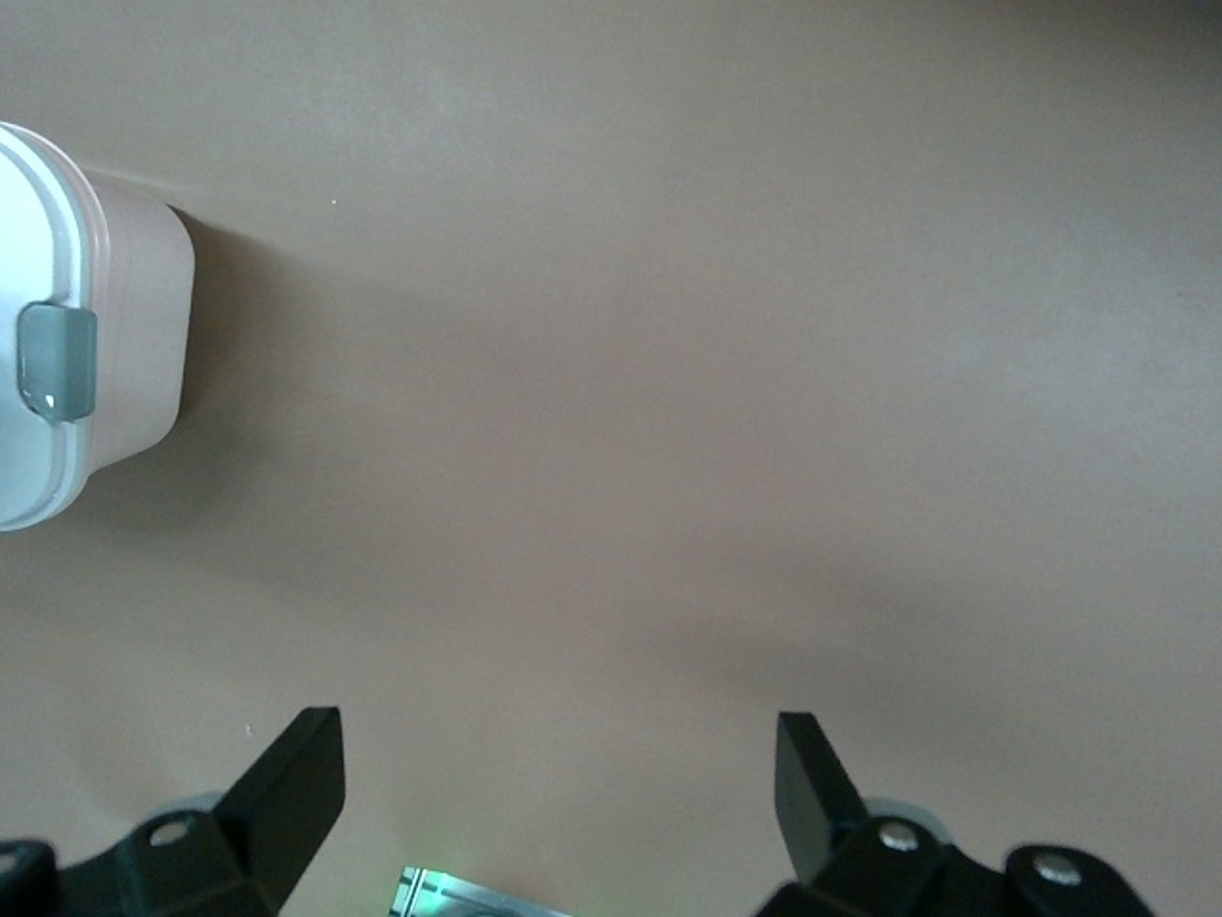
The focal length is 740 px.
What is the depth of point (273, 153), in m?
0.538
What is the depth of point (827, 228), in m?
0.533
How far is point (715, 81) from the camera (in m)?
0.516
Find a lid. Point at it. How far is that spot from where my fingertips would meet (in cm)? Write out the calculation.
Where the fingertips would meet: pixel (567, 730), depth ≈ 16.4 cm
Lid: pixel (48, 325), depth ≈ 40.9 cm
Ahead = object depth − fingertip depth = 40.9 − 16.4 = 24.5 cm
Right of the fingertips ≈ -30.6 cm
Down from the fingertips ≈ -13.6 cm
Straight-line distance = √(ahead² + right² + down²) = √(24.5² + (-30.6)² + (-13.6)²) = 41.5 cm
